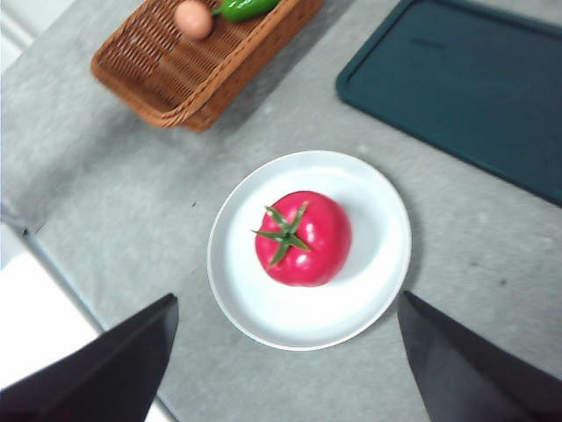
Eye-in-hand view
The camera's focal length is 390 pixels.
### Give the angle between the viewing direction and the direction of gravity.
Roughly 30 degrees

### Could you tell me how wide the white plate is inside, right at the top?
Roughly 0.18 meters

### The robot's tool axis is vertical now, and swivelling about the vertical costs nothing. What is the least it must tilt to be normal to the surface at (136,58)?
Roughly 74 degrees

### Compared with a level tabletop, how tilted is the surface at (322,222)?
Roughly 22 degrees

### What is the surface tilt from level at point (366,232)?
Roughly 3 degrees

